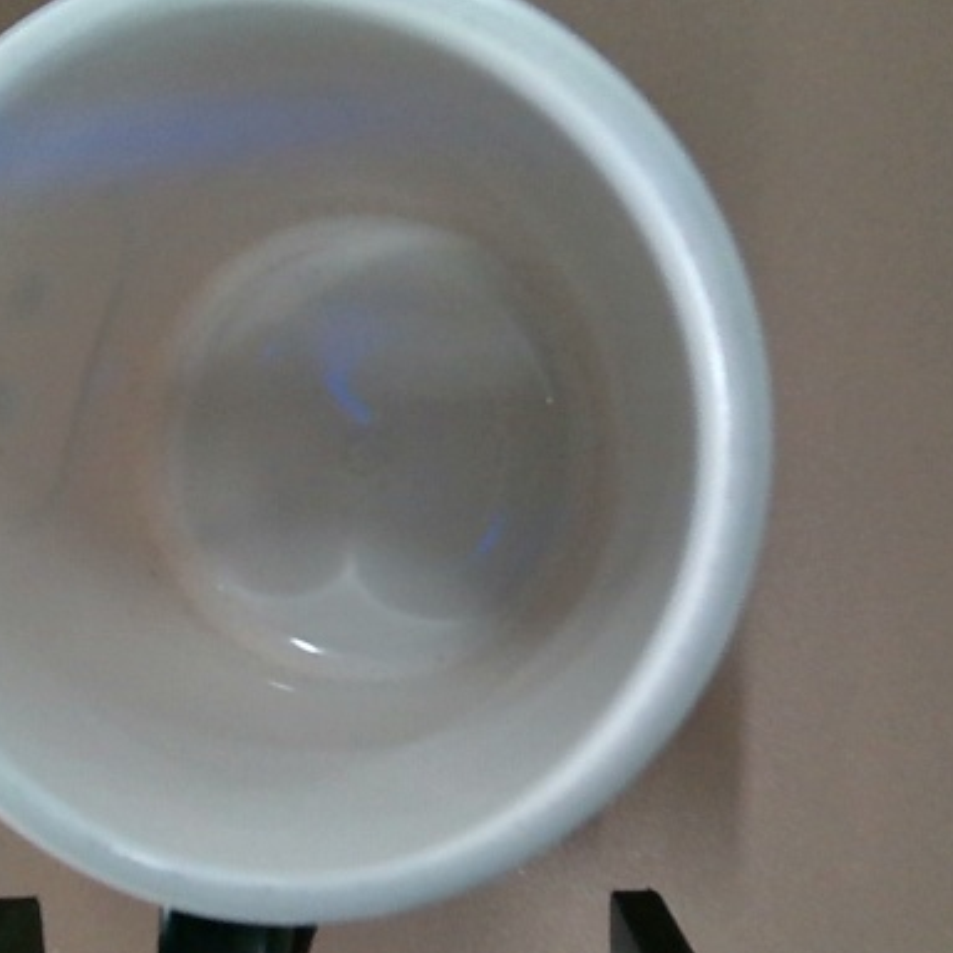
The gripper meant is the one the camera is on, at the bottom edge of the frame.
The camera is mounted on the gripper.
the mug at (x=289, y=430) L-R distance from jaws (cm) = left 0.8
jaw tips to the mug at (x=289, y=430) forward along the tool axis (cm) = 2.5
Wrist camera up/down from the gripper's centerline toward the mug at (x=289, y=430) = up
